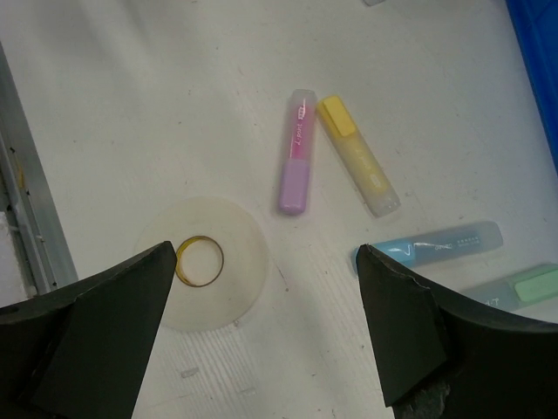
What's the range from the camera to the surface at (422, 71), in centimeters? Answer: 32.5
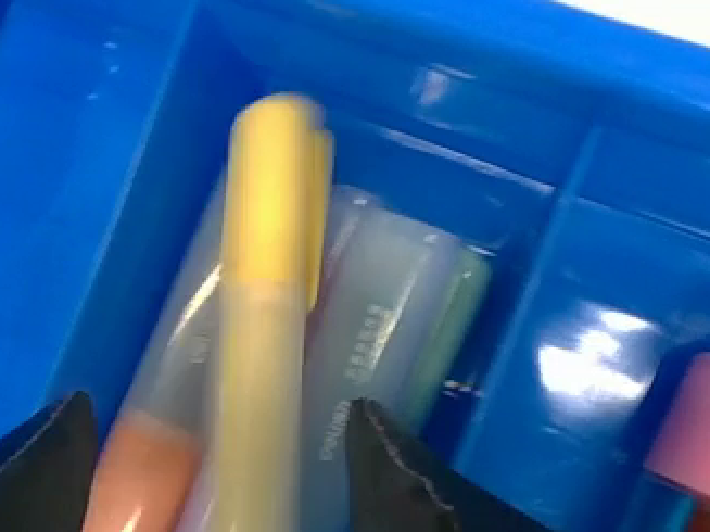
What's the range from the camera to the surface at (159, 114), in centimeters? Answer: 17.7
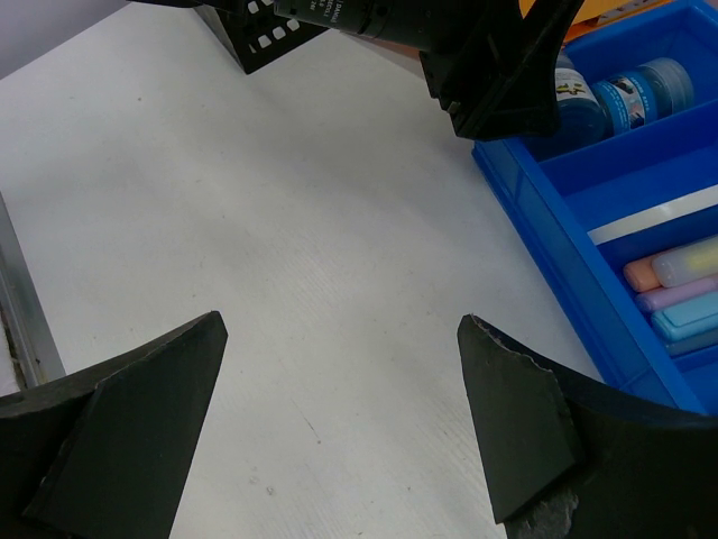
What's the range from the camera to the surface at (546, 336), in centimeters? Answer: 32.9
